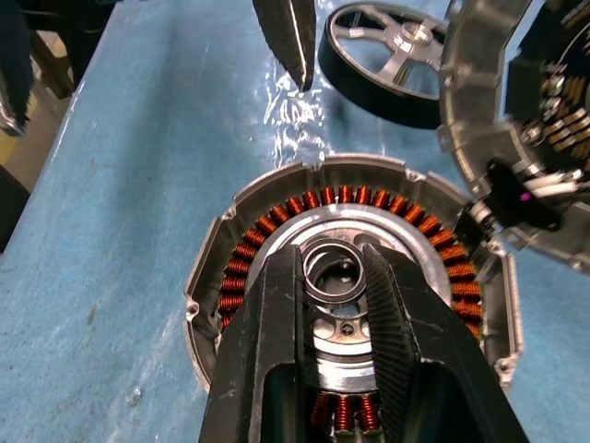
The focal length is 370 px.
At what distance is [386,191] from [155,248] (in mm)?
96

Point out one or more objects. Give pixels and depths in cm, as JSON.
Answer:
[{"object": "round copper-wound motor housing", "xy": [277, 216], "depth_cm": 12.5}]

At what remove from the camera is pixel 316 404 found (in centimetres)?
8.9

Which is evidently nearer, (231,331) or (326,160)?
(231,331)

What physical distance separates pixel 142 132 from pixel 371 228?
0.141 meters

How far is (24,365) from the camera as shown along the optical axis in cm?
13.1

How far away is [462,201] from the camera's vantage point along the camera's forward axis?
11.5 cm

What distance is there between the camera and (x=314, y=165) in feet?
0.424

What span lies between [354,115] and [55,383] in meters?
0.170

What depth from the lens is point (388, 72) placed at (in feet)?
0.513

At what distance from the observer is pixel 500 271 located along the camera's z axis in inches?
4.07

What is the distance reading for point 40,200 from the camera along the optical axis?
17.5 centimetres

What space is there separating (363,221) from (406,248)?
16 millimetres

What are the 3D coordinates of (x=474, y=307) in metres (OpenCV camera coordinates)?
(0.051, 0.023, 0.102)

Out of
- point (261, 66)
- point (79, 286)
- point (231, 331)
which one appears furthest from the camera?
point (261, 66)

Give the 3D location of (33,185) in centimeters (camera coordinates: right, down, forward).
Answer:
(-13.6, -2.0, 18.8)

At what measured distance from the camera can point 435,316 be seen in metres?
0.066

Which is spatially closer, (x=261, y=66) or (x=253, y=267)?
(x=253, y=267)
